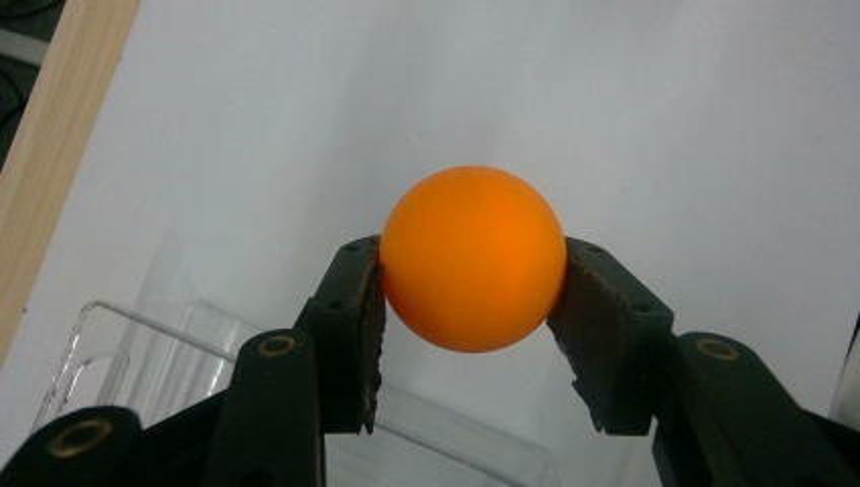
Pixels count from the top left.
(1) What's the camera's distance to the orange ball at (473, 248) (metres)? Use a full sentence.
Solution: In camera coordinates, the orange ball at (473, 248) has a depth of 0.075 metres.
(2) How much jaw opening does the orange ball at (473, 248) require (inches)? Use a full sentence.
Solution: The span of the orange ball at (473, 248) from edge to edge is 1.3 inches.
